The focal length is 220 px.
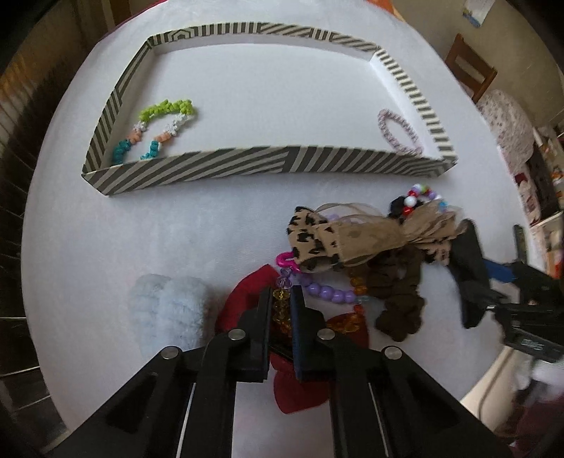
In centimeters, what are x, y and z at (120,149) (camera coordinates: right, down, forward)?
(-13.5, -7.3, 13.3)

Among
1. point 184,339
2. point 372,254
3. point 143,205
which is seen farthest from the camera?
point 143,205

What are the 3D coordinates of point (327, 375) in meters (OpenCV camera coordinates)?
(0.016, 0.048, 0.063)

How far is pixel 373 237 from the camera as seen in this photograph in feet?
0.384

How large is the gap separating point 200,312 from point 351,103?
0.237m

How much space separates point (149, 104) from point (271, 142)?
0.133 meters

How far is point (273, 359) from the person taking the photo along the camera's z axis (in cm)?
11.5

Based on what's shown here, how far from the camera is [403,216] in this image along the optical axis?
0.510 feet

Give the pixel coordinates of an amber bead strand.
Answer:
(281, 310)

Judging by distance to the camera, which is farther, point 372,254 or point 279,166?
point 279,166

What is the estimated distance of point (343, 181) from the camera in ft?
0.549

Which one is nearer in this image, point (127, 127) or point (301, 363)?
point (301, 363)

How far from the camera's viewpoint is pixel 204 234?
13.9cm

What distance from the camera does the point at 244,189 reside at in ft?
0.496

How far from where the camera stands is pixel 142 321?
0.091 m

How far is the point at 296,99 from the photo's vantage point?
7.17 inches

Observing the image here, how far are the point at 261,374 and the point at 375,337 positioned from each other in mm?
115

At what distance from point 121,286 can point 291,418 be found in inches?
6.07
